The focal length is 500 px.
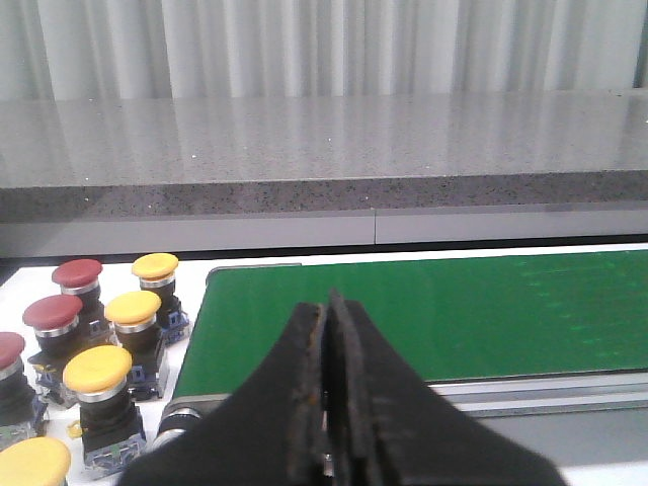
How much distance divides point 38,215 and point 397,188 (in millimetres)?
400

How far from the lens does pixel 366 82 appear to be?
106.7cm

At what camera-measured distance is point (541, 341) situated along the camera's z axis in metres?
0.316

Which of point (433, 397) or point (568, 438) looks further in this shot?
point (568, 438)

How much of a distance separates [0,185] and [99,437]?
1.194 ft

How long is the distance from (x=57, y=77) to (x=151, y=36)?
206mm

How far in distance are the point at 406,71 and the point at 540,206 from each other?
0.559m

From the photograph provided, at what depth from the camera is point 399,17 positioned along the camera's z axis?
3.308 feet

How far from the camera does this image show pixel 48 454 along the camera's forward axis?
0.237 m

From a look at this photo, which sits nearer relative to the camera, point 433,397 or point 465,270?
point 433,397

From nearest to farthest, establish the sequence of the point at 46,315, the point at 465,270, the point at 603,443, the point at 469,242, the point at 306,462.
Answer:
1. the point at 306,462
2. the point at 603,443
3. the point at 46,315
4. the point at 465,270
5. the point at 469,242

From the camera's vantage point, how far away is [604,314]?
34.0 cm

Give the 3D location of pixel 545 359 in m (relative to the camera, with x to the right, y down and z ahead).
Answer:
(0.132, 0.083, 0.299)

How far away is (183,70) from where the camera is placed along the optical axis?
3.352 ft

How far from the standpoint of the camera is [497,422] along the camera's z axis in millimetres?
333

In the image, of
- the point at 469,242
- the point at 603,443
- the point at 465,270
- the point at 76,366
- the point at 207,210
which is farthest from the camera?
the point at 469,242

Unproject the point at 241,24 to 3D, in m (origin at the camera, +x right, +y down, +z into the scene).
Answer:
(-0.166, -0.389, 0.992)

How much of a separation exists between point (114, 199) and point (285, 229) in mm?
190

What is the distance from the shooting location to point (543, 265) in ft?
1.336

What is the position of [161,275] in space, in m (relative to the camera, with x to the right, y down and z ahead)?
(-0.135, 0.046, 0.412)

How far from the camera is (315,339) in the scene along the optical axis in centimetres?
9.6

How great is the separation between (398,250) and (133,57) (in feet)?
2.420

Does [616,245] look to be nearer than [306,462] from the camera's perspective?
No
